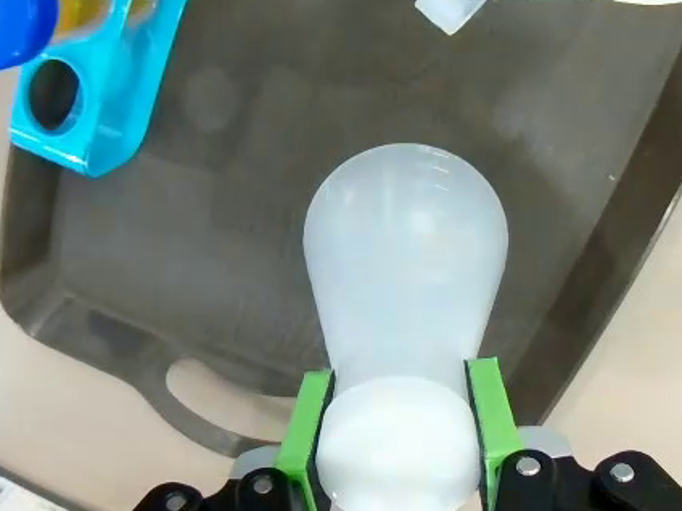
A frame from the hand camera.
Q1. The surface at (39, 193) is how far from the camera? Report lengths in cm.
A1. 26.2 centimeters

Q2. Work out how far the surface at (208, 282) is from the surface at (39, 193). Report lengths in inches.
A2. 3.8 inches

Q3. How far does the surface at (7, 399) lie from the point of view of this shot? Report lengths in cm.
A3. 34.1 centimeters

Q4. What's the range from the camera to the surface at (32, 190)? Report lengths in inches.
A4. 10.1 inches

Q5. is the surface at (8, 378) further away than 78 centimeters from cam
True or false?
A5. false

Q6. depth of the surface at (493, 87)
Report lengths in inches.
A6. 9.3 inches

